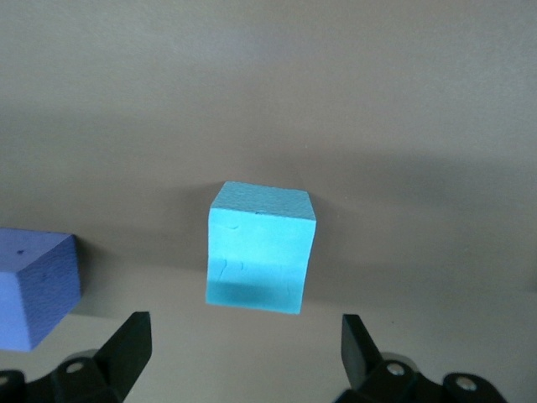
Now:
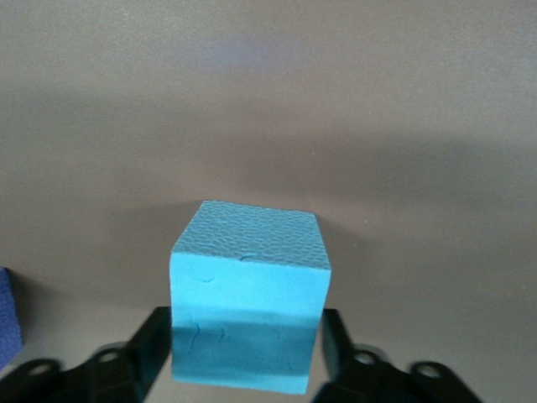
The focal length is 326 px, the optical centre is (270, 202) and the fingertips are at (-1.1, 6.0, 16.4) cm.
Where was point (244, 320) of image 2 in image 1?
[257, 256]
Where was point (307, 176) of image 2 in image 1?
[302, 164]
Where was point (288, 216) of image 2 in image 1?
[287, 192]
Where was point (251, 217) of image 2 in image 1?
[261, 192]
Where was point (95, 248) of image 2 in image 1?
[143, 218]
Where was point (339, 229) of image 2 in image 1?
[325, 203]
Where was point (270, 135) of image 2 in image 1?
[275, 133]
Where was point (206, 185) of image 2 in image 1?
[228, 170]
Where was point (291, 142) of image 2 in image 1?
[290, 138]
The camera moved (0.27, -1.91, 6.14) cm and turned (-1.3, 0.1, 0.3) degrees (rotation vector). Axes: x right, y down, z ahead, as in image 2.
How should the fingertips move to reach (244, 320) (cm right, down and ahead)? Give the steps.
Match in image 1: (257, 256)
Lens distortion: small
With the camera's turn undone = (257, 256) rotated by (1.3, -0.1, -0.3) degrees = (257, 248)
Disparity in y = 248 - 320 = -72 px
Pixels from centre = 248 - 202 = 46 px
Depth = (focal length * move down - pixels from centre * move ahead) / disparity = (326 * (-1.91) - 46 * 6.14) / (-72) = (-622.66 - 282.44) / (-72) = -905.1 / (-72) = 12.6 cm
Right of the camera = (x - centre x) * depth / focal length = (244 - 270) * 12.6 / 326 = -1.0 cm
Down from the camera = (y - centre y) * depth / focal length = (320 - 202) * 12.6 / 326 = 4.6 cm
From the fingertips = (right, down, depth) - fingertips = (-1.0, 4.6, 12.6) - (-1.1, 6.0, 16.4) = (0.1, -1.4, -3.8) cm
Is that point where the fingertips would close? no
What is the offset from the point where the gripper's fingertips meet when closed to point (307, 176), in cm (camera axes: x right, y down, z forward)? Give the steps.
Match in image 1: (302, 164)
Lens distortion: small
With the camera's turn undone = (302, 164) rotated by (1.3, -0.1, -0.3) degrees = (301, 156)
Disparity in y = 156 - 176 = -20 px
Pixels from centre = 156 - 202 = -46 px
Depth = (focal length * move down - pixels from centre * move ahead) / disparity = (326 * (-1.91) - (-46) * 6.14) / (-20) = (-622.66 - (-282.44)) / (-20) = -340.22 / (-20) = 17.0 cm
Right of the camera = (x - centre x) * depth / focal length = (307 - 270) * 17.0 / 326 = 1.9 cm
Down from the camera = (y - centre y) * depth / focal length = (176 - 202) * 17.0 / 326 = -1.4 cm
From the fingertips = (right, down, depth) - fingertips = (1.9, -1.4, 17.0) - (-1.1, 6.0, 16.4) = (3.0, -7.4, 0.6) cm
Is that point where the fingertips would close? no
